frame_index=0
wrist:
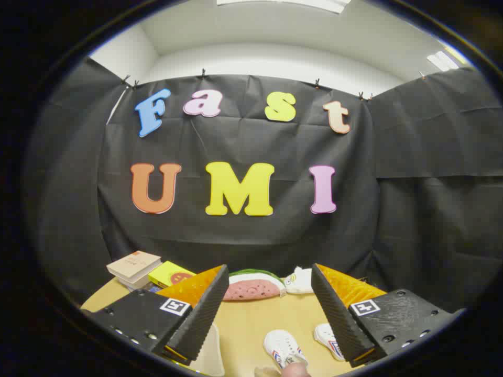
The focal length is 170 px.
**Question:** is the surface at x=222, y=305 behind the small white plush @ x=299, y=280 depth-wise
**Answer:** no

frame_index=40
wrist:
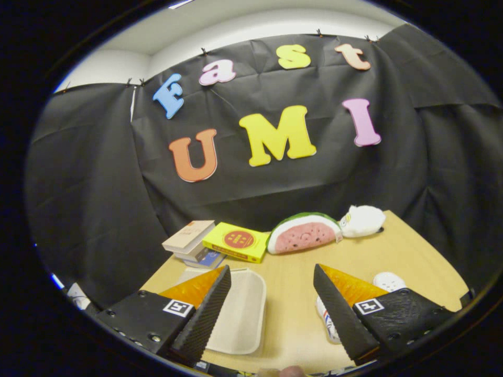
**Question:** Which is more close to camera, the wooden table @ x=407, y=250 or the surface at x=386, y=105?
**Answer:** the wooden table @ x=407, y=250

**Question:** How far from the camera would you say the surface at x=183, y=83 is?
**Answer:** 851mm

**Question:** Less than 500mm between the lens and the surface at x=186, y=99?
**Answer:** no

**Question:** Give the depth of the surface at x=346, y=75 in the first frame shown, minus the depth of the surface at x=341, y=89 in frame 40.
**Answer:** 257mm

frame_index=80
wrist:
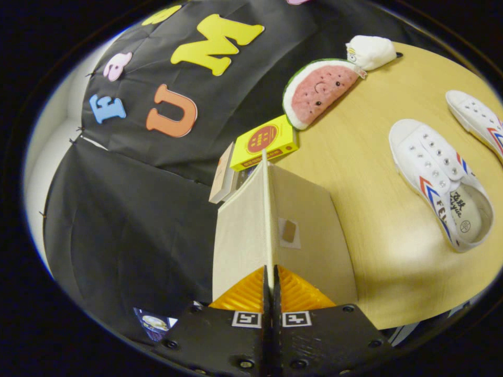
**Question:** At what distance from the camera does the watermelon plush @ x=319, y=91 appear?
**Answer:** 367mm

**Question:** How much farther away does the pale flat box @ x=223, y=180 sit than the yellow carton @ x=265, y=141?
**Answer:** 99mm

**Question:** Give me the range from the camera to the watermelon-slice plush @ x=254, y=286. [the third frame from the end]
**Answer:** 543mm

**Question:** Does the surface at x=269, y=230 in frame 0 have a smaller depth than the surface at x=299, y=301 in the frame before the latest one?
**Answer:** no

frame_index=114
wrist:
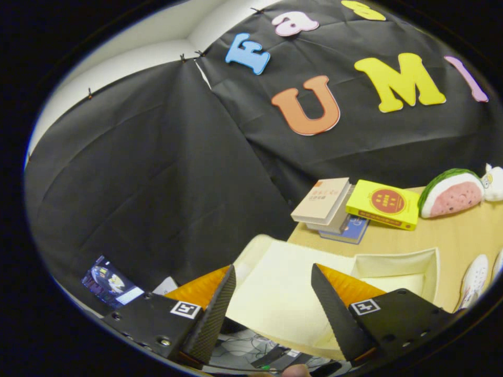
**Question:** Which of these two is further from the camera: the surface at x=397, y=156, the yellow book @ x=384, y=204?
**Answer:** the surface at x=397, y=156

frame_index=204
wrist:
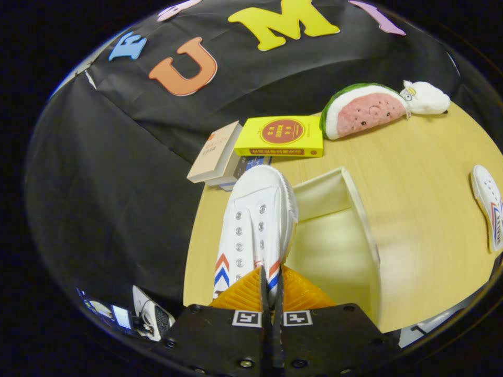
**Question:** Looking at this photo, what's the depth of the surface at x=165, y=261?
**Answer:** 787mm

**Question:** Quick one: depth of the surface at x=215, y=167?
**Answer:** 504mm

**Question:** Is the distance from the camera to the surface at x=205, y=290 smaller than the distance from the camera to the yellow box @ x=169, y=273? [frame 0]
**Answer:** yes

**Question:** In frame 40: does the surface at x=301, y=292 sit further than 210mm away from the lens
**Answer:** yes

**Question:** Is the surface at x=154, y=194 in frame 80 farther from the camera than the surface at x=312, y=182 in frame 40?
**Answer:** yes

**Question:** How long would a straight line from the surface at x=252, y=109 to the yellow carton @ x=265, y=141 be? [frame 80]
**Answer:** 313mm

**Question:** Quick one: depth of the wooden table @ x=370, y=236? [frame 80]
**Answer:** 214mm

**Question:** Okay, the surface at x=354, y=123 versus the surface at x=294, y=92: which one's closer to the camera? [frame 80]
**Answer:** the surface at x=354, y=123

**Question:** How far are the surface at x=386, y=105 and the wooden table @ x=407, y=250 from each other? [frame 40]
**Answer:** 867mm

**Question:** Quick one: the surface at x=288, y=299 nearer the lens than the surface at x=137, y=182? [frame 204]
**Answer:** yes

